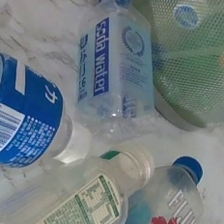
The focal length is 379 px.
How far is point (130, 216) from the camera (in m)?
0.28
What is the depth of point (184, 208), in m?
0.31
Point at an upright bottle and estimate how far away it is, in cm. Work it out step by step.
Pixel: (113, 63)
Endpoints: (78, 58), (152, 58)
Span in pixels = 152 - 78 = 74 px
Actual span ~ 6.6 cm
Depth = focal length * actual span / span in pixels = 379 * 6.6 / 74 = 33.8 cm
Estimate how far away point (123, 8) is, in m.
0.35
